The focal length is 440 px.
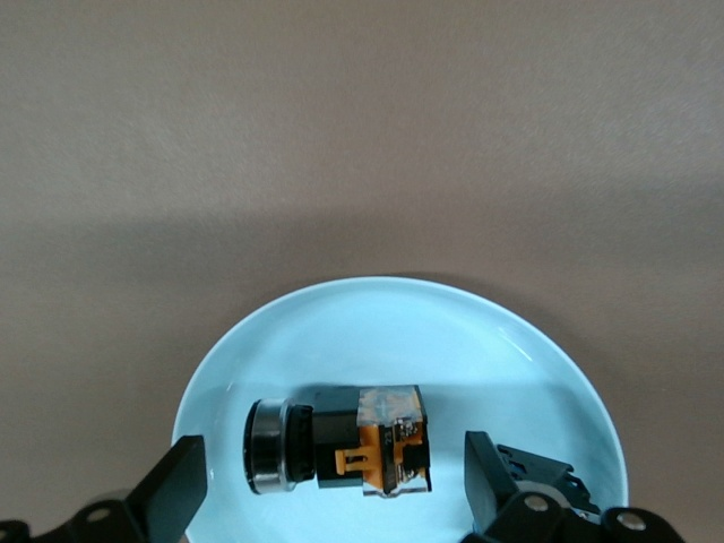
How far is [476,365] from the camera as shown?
0.17 metres

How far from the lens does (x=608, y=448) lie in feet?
0.53

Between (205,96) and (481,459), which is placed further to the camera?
(205,96)

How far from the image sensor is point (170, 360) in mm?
195

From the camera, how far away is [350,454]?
150 millimetres

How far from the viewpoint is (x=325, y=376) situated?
0.18m

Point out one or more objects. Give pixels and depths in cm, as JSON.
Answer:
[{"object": "orange switch", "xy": [338, 441], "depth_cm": 15.1}]

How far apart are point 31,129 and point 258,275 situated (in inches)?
4.48

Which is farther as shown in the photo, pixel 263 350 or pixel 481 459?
pixel 263 350

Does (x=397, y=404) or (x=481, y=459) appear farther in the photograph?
(x=397, y=404)

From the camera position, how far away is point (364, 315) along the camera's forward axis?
17.5 centimetres

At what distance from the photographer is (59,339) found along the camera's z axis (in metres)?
0.20

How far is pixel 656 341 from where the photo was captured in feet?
0.54

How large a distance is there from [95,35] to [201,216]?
0.08m

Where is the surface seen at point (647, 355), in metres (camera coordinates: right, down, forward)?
(0.108, 0.030, 0.166)

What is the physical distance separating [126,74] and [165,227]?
0.06m

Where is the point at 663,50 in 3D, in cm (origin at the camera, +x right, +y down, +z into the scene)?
(9.9, -7.5, 14.5)

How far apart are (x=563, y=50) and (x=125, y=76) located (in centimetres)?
16.5
